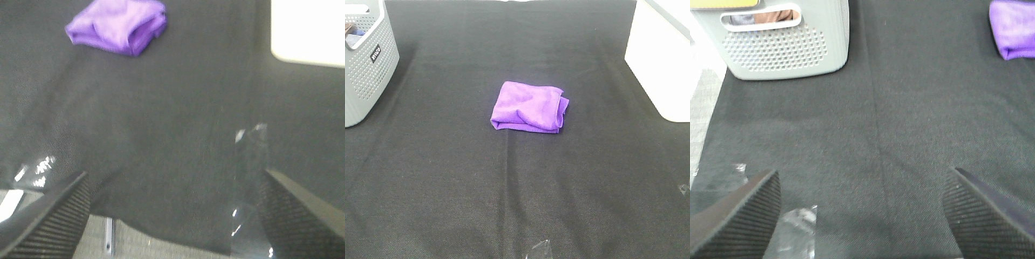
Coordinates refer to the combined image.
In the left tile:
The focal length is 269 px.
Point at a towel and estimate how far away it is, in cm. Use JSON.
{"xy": [119, 24], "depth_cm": 51.2}
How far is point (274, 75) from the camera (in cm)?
47.1
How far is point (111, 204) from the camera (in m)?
0.350
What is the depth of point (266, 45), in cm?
51.6
